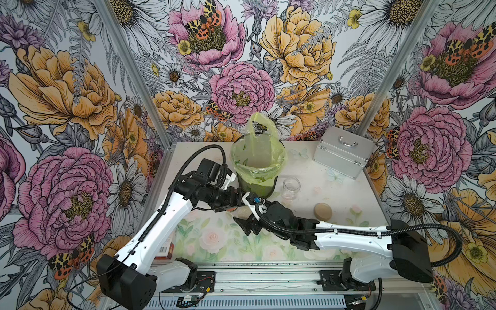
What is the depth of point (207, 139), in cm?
126.5
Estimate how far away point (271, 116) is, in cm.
112.7
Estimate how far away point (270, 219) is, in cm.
55.2
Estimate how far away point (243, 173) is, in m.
0.774
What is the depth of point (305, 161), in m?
1.144
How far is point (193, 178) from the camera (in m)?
0.583
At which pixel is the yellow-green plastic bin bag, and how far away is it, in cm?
(259, 155), 98.7 cm
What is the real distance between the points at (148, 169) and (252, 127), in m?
0.622
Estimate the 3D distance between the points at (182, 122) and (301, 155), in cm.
73.4
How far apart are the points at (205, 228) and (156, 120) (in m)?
0.662
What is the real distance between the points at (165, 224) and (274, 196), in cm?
62.6
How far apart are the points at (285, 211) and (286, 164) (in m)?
0.278
